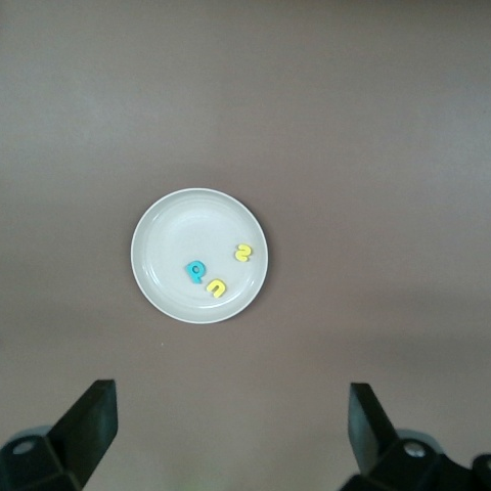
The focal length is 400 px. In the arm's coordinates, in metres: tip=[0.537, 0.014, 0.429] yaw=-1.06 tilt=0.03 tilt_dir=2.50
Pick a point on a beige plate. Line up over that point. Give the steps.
Beige plate: at (163, 219)
Spot straight below the gripper: (260, 251)
Error right in the picture ≈ -0.141 m
Error up in the picture ≈ 0.048 m
Picture right, in the arm's axes = (cos(yaw), sin(yaw)) = (cos(-1.06), sin(-1.06)) = (0.489, -0.872)
Picture up, in the arm's axes = (-sin(yaw), cos(yaw)) = (0.872, 0.489)
Move = error right × picture right + error up × picture up = -0.141 × (0.489, -0.872) + 0.048 × (0.872, 0.489) = (-0.027, 0.146) m
New position = tip + move = (0.537, 0.014) + (-0.027, 0.146) = (0.510, 0.160) m
Length of the move = √((-0.027)² + 0.146²) = 0.148 m
Lined up to begin with (within 0.02 m)? 0.148 ≥ 0.02, so no
